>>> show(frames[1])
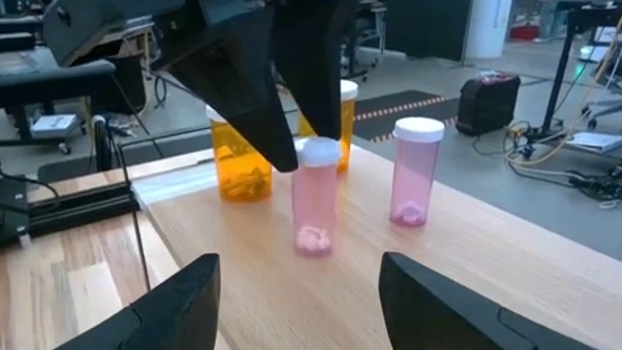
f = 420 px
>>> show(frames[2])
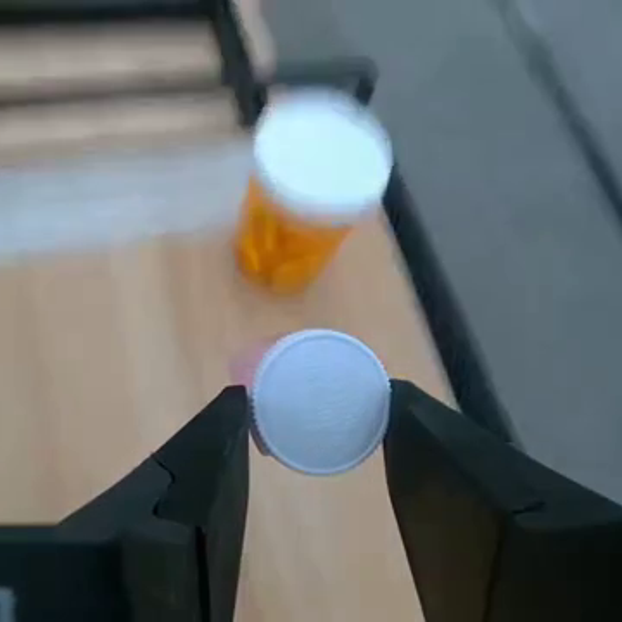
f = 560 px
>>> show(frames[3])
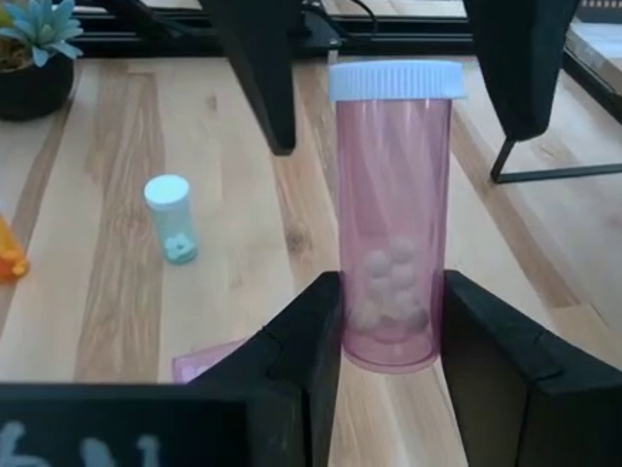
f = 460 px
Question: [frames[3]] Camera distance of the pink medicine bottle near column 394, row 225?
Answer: 9.2 centimeters.

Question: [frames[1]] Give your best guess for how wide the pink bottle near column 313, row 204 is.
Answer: 2.3 centimeters.

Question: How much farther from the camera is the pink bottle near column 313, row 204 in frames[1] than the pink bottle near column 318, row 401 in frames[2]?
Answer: 12.3 centimeters.

